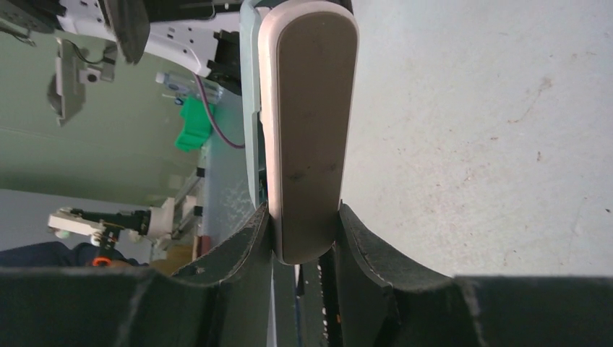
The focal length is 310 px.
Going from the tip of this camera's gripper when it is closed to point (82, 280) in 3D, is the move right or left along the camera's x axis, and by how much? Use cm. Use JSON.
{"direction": "left", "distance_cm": 2.3}

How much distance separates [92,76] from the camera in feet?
2.812

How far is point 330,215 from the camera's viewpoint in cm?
12.7

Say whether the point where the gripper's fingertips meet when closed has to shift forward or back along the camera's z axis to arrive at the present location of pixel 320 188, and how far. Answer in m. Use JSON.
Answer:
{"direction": "back", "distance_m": 0.033}

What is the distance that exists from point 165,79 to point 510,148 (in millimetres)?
884

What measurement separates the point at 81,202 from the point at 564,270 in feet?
7.562

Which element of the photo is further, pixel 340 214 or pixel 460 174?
pixel 460 174

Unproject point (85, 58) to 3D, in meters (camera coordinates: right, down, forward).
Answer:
(-0.603, -0.311, 0.831)

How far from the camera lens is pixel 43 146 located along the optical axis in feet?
4.961

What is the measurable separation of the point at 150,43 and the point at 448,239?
1.525 feet

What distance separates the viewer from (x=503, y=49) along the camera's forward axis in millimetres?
266

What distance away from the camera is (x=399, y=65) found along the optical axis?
0.363 metres

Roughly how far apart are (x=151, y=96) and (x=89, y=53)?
641 mm

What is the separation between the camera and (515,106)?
250mm

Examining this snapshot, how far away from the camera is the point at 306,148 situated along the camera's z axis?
10.4cm

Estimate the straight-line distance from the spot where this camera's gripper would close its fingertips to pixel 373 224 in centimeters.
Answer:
22.0

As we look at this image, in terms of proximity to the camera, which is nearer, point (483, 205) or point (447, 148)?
point (483, 205)

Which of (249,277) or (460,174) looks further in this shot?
(460,174)

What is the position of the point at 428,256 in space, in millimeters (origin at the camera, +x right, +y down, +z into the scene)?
(111, 78, 289)

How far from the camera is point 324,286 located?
0.401 metres

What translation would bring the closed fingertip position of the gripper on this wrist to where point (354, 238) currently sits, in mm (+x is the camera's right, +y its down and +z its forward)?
(16, 3, -53)

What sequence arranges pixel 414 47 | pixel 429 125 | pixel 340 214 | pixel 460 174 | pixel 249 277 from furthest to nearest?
pixel 414 47, pixel 429 125, pixel 460 174, pixel 340 214, pixel 249 277

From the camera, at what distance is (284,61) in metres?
0.086

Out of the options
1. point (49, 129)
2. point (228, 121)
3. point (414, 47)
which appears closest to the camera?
point (414, 47)

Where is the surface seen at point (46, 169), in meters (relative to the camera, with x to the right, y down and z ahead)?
(-1.402, -0.022, 1.646)

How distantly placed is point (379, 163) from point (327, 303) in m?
0.187

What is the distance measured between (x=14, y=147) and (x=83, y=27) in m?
1.558
